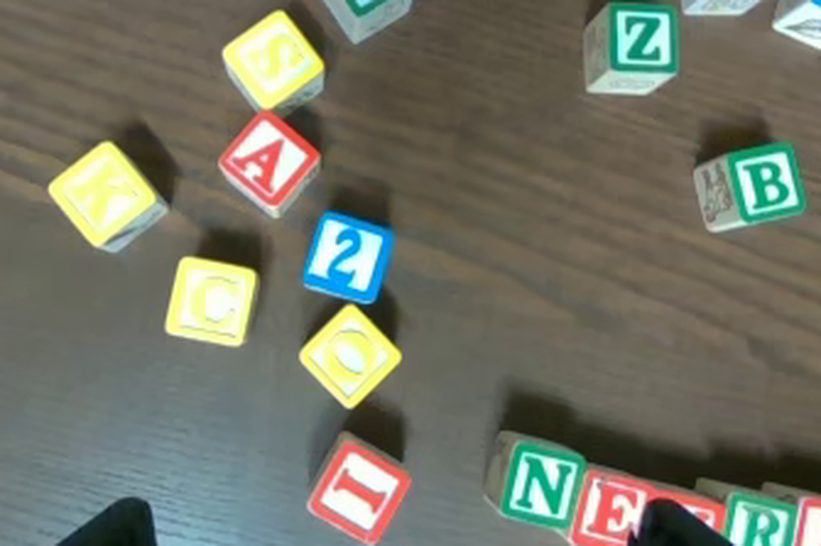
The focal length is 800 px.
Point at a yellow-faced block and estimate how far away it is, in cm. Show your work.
Location: (351, 358)
Edges: (322, 328), (378, 384)
Size in the image = sqrt((378 - 322)**2 + (384 - 328)**2) = 79 px
Actual size ~ 3.0 cm
Depth = focal length * actual size / size in the image = 800 * 3.0 / 79 = 30.4 cm
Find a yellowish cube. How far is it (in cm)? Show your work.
Location: (113, 204)
Edges: (78, 162), (136, 235)
Size in the image = sqrt((136 - 78)**2 + (235 - 162)**2) = 93 px
Actual size ~ 3.5 cm
Depth = focal length * actual size / size in the image = 800 * 3.5 / 93 = 30.1 cm
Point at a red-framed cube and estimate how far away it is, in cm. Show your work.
Location: (270, 162)
Edges: (238, 135), (301, 190)
Size in the image = sqrt((301 - 238)**2 + (190 - 135)**2) = 84 px
Actual size ~ 3.2 cm
Depth = focal length * actual size / size in the image = 800 * 3.2 / 84 = 30.5 cm
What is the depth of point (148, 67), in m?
0.338
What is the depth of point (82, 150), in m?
0.332
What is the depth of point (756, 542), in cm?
31.7
